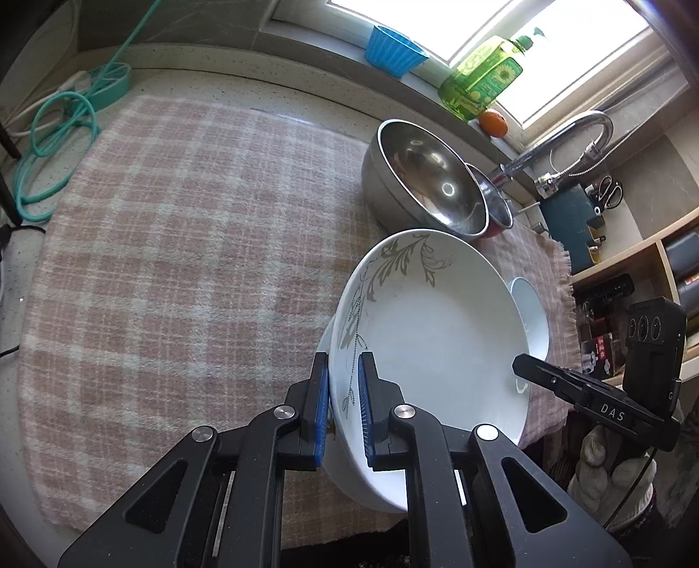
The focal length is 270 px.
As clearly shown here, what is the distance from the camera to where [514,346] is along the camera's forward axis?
0.187 metres

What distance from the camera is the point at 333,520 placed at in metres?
0.152

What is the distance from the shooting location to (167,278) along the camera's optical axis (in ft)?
0.525

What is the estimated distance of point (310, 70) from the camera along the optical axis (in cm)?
31.6

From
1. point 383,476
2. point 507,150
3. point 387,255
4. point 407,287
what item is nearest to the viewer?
point 383,476

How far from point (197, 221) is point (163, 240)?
1.21 inches

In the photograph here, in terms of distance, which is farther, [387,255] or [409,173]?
[409,173]

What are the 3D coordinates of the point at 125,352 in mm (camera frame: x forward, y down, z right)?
(130, 41, -145)

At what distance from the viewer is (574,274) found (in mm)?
521

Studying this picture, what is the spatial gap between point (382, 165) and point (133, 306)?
0.215 metres

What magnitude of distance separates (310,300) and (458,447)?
6.29 inches

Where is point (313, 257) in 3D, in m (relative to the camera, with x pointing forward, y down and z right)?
(0.218, -0.027, -0.025)

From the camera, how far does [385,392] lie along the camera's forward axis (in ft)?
0.292

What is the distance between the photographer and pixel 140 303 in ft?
0.476

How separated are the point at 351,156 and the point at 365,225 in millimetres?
102

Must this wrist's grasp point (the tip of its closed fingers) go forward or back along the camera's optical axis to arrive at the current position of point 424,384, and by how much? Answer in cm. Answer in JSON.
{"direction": "forward", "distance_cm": 3.5}

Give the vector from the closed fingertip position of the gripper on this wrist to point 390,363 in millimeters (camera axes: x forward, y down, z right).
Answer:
(30, 11, 29)

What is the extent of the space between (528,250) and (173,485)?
0.625 meters

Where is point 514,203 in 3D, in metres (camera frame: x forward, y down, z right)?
(0.607, -0.240, 0.470)

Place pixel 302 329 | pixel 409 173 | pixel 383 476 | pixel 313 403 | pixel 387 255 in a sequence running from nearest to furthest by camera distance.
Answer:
pixel 313 403
pixel 383 476
pixel 387 255
pixel 302 329
pixel 409 173

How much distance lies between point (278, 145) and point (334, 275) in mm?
153

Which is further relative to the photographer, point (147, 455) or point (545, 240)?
point (545, 240)

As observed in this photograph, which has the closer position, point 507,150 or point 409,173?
point 409,173

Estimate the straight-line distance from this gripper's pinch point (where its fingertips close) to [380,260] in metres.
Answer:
0.060

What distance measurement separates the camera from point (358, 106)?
0.391 metres

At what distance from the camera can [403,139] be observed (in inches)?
9.85

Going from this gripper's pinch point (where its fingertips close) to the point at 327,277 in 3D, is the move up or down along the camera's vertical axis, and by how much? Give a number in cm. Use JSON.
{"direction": "up", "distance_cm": 4.5}
